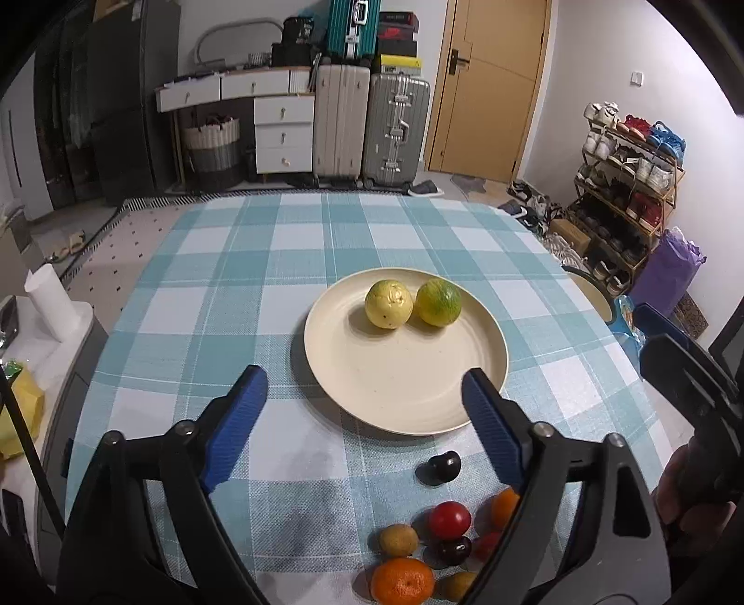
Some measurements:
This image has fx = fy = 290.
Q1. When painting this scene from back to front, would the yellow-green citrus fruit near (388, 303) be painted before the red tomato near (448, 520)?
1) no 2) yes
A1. 2

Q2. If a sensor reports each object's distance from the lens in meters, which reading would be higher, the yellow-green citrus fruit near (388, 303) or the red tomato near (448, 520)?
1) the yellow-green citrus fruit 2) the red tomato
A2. 1

